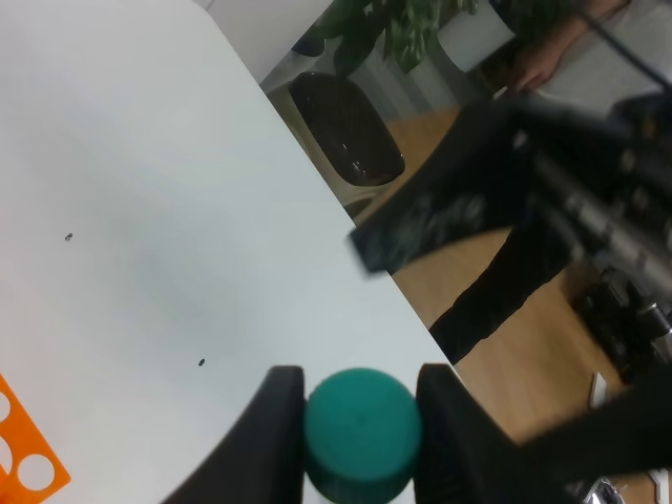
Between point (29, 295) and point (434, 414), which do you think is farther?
point (29, 295)

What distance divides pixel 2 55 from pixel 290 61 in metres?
1.028

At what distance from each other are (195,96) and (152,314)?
265mm

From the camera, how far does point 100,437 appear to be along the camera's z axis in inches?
14.66

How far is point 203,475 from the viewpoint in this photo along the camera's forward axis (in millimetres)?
84

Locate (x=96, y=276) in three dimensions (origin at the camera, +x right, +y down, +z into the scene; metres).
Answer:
(-0.165, 0.014, 0.429)

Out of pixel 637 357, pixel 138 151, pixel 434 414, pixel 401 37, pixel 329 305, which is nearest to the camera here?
pixel 434 414

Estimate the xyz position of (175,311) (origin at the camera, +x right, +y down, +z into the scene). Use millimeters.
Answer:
(-120, 40, 462)

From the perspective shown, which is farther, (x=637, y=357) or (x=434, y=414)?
(x=637, y=357)

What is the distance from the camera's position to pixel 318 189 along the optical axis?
2.284ft

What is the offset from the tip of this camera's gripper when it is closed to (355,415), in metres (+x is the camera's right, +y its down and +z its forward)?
(-0.001, -0.003, -0.017)

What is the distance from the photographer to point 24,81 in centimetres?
47.5

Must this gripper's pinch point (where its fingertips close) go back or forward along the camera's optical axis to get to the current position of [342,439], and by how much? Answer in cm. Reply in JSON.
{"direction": "back", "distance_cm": 2.0}

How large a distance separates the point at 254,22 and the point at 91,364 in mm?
607

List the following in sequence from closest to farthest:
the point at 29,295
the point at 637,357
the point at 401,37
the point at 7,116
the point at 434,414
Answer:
the point at 434,414 → the point at 29,295 → the point at 7,116 → the point at 401,37 → the point at 637,357

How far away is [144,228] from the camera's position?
483 mm

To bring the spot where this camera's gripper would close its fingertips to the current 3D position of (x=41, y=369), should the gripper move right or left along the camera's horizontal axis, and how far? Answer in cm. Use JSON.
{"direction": "left", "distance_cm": 17.6}

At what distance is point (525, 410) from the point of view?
6.753 feet

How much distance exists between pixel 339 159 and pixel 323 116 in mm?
114

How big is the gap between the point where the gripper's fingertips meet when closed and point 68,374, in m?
0.306

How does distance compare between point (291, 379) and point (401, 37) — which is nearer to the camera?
point (291, 379)

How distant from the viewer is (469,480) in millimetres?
82

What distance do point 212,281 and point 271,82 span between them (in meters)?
0.918

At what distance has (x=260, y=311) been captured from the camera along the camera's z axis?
0.526 m

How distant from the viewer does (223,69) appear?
0.685 m

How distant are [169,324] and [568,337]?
2.463 metres

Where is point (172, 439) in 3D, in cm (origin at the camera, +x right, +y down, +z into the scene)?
(-10.7, 11.6, 40.5)
